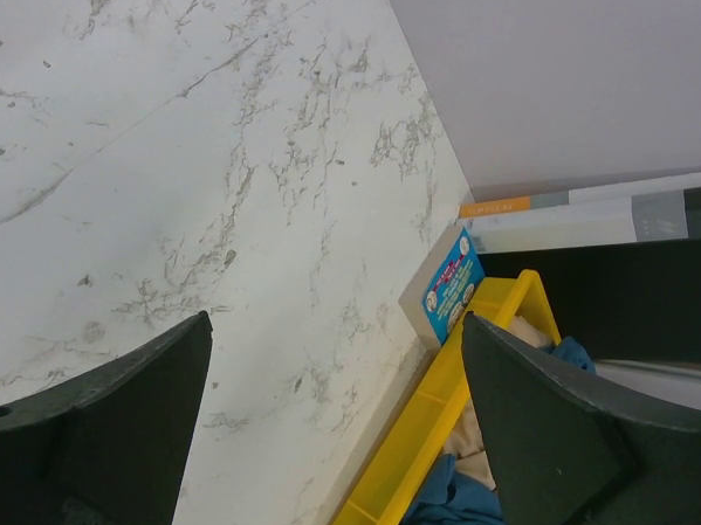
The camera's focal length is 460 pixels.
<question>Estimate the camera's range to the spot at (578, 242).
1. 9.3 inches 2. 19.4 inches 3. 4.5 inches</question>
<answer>2.</answer>
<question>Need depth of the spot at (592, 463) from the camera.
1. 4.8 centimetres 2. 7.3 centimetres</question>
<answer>2.</answer>
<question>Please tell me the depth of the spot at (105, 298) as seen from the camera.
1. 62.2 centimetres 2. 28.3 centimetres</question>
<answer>2.</answer>
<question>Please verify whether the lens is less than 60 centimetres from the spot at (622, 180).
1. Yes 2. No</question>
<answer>1.</answer>
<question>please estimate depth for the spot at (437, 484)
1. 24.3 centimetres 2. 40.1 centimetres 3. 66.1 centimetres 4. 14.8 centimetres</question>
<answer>2.</answer>
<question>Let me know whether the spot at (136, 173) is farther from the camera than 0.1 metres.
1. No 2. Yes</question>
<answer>2.</answer>
